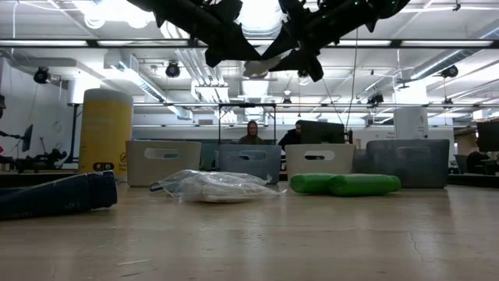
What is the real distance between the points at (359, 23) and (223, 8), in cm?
25.1
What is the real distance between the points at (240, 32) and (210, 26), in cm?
6.1
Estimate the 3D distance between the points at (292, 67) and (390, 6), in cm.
20.0
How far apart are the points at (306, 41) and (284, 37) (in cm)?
4.3
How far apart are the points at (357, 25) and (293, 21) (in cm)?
13.4
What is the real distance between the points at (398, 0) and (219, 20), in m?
0.322
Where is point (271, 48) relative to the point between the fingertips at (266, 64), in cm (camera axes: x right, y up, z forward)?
0.9, 2.2, -2.7
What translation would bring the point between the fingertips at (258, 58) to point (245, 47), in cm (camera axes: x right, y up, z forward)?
-2.6, 1.5, -2.1
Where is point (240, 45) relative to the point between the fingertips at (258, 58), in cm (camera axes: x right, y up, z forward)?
-3.7, 1.8, -2.3
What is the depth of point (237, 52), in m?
0.510
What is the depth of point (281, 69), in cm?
52.7
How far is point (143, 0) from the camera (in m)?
0.477
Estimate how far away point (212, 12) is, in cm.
50.1
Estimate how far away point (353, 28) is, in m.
0.478
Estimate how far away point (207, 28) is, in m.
0.489
